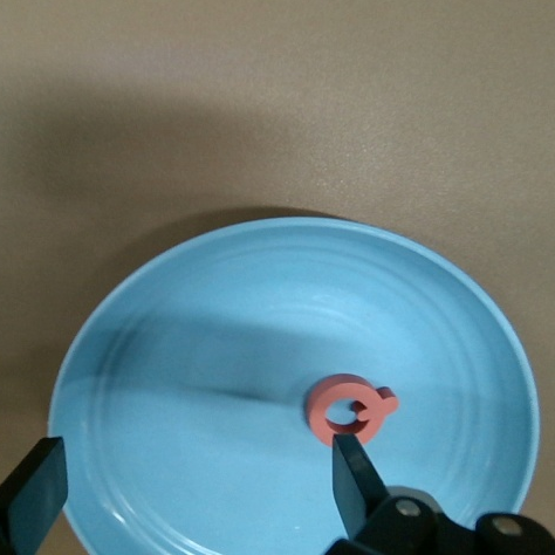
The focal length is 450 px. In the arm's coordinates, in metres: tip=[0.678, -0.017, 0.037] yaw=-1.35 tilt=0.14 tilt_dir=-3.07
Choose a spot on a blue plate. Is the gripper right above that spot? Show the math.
Blue plate: at (205, 343)
Where the gripper would land: (206, 393)
Error right in the image ≈ 0.000 m
Error up in the image ≈ 0.024 m
Image right, in the arm's axes = (cos(yaw), sin(yaw)) = (cos(-1.35), sin(-1.35)) = (0.219, -0.976)
Image up, in the arm's axes = (-sin(yaw), cos(yaw)) = (0.976, 0.219)
Move = error right · image right + error up · image up = 0.000 · (0.219, -0.976) + 0.024 · (0.976, 0.219) = (0.023, 0.005) m
Target = tip + move = (0.678, -0.017) + (0.023, 0.005) = (0.701, -0.012) m
Length of the move = √(0.023² + 0.005²) = 0.024 m
Lined up (within 0.02 m)? 0.024 ≥ 0.02, so no
